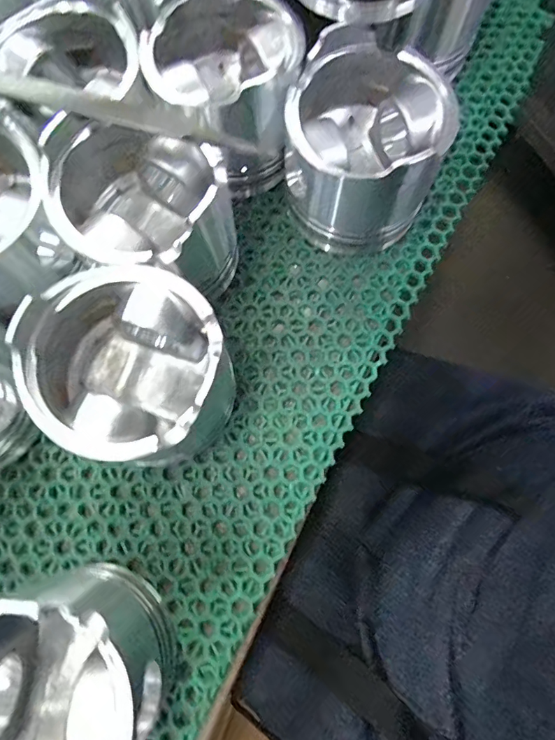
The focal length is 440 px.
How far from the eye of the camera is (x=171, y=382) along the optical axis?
0.256 m

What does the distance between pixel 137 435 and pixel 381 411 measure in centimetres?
30.0

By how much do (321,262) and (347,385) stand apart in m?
0.087

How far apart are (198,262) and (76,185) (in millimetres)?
80

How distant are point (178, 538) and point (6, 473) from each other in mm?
110

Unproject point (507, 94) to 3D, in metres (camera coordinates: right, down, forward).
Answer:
(0.172, -0.206, 0.330)

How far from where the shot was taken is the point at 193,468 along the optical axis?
0.873ft

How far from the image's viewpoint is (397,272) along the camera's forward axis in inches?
11.62

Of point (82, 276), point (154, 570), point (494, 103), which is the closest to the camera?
point (82, 276)

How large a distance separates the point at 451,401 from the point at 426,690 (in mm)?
238

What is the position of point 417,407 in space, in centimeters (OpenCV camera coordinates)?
(14.1, 3.8, 44.3)

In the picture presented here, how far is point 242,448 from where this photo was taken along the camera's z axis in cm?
26.9

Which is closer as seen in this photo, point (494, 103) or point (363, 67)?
point (363, 67)

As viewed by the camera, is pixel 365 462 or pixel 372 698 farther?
pixel 365 462

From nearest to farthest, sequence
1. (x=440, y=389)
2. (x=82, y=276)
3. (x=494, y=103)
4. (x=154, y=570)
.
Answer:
(x=82, y=276) < (x=154, y=570) < (x=494, y=103) < (x=440, y=389)

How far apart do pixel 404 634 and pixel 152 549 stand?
20.5 cm

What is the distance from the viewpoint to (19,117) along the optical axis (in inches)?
9.02

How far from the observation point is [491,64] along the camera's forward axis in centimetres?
33.7

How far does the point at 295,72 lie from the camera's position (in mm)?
245

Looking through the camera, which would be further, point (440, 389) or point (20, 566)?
point (440, 389)

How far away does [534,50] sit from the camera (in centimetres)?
33.8

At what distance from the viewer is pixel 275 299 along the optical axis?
29.3 cm

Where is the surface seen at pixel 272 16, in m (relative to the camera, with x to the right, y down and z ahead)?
(-0.003, -0.205, 0.255)
